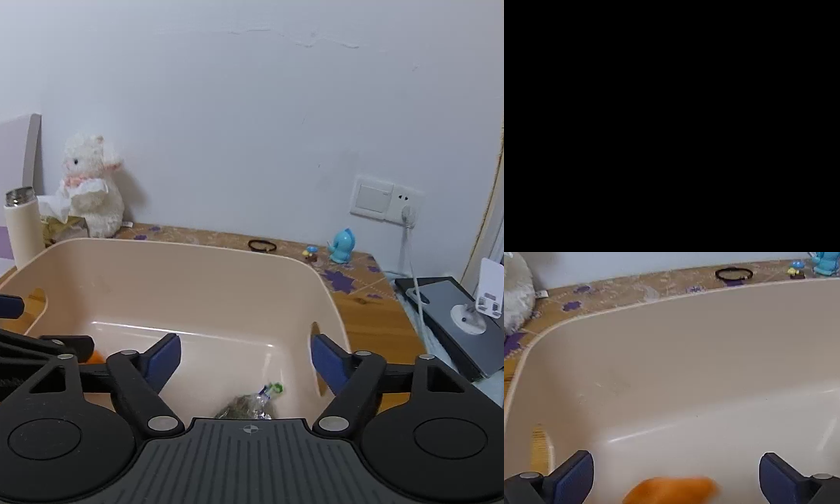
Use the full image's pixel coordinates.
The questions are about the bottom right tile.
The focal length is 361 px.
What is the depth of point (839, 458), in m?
0.268
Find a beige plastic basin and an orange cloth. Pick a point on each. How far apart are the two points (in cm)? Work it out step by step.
Beige plastic basin: at (725, 307), depth ≈ 26.7 cm
Orange cloth: at (669, 498), depth ≈ 23.7 cm
Gap in the image plane ≈ 14.1 cm
Depth gap = 26.7 - 23.7 = 3.0 cm
Total distance = sqrt(gap in the image plane^2 + depth gap^2) = sqrt(14.1^2 + 3.0^2) = 14.4 cm
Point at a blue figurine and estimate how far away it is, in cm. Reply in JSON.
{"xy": [824, 254], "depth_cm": 53.6}
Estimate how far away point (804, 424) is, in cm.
30.1
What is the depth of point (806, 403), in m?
0.319
